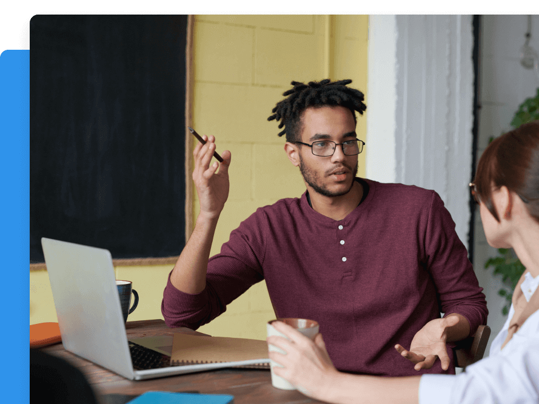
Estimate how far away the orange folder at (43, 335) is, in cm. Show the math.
Edge pixels: (29, 336), (61, 336)
Real size ≈ 6.9 cm
Size in pixels = 61 - 29 = 32 px
Focal length ≈ 530 px
Depth = focal length * real size / size in pixels = 530 * 6.9 / 32 = 114.3 cm
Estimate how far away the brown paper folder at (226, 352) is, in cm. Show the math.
Edge pixels: (172, 349), (267, 352)
Real size ≈ 19.7 cm
Size in pixels = sqrt((267 - 172)^2 + (352 - 349)^2) = 95 px
Depth = focal length * real size / size in pixels = 530 * 19.7 / 95 = 109.9 cm
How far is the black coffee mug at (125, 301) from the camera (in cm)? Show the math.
Edge pixels: (116, 280), (125, 323)
Real size ≈ 10.6 cm
Size in pixels = sqrt((125 - 116)^2 + (323 - 280)^2) = 44 px
Depth = focal length * real size / size in pixels = 530 * 10.6 / 44 = 127.7 cm
